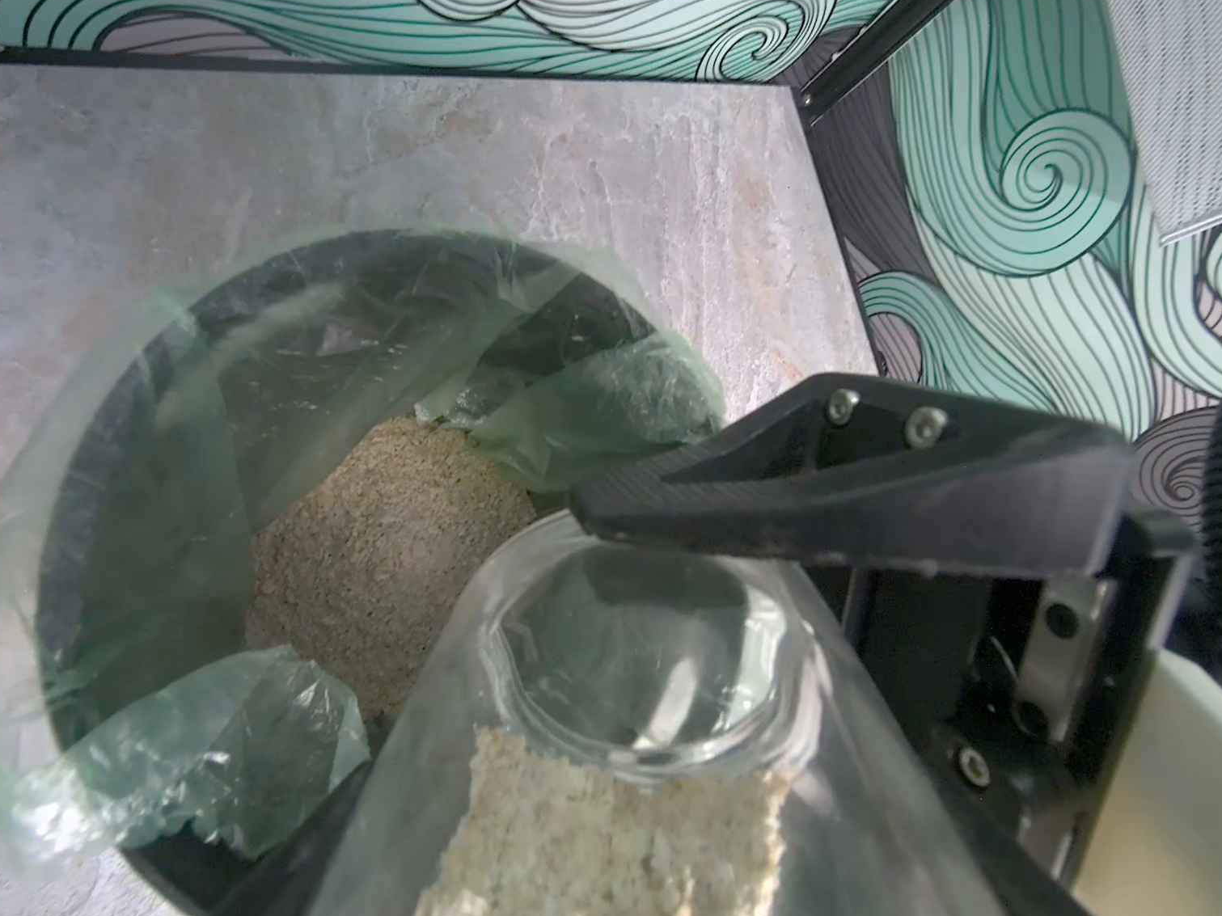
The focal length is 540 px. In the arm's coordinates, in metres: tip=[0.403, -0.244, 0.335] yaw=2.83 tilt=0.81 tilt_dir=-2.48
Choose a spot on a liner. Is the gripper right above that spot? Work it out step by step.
Liner: at (125, 396)
Going straight down, the gripper lands at: (408, 634)
Offset right in the image ~ -0.092 m
Offset up in the image ~ 0.071 m
Image right, in the arm's axes = (cos(yaw), sin(yaw)) = (cos(2.83), sin(2.83)) = (-0.952, 0.307)
Image up, in the arm's axes = (-sin(yaw), cos(yaw)) = (-0.307, -0.952)
Move = offset right * image right + offset up * image up = -0.092 * (-0.952, 0.307) + 0.071 * (-0.307, -0.952) = (0.066, -0.096) m
New position = tip + move = (0.403, -0.244) + (0.066, -0.096) = (0.469, -0.340) m
Distance to move = sqrt(0.066**2 + (-0.096)**2) = 0.116 m
Lined up (within 0.02 m)? 0.116 >= 0.02, so no
